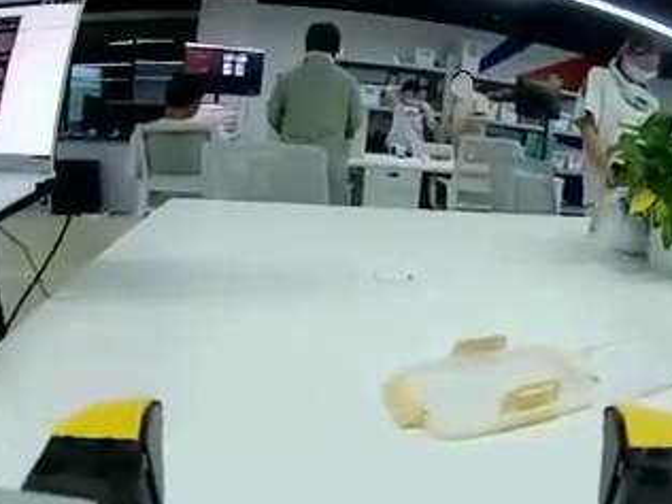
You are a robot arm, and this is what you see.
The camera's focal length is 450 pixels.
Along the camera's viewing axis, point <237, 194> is 1503 millimeters out.
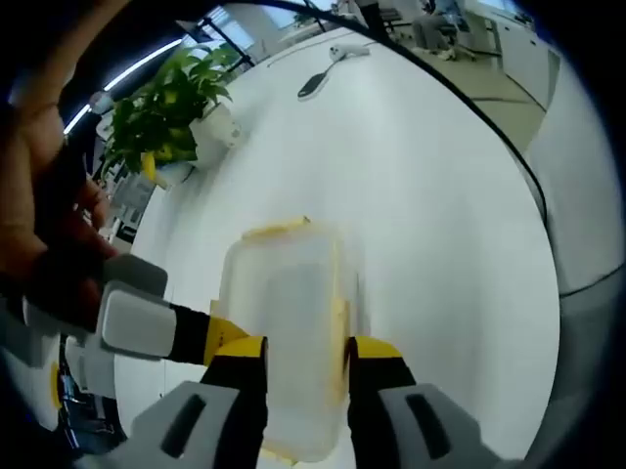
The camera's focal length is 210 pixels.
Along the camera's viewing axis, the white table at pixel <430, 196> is 180 millimeters out.
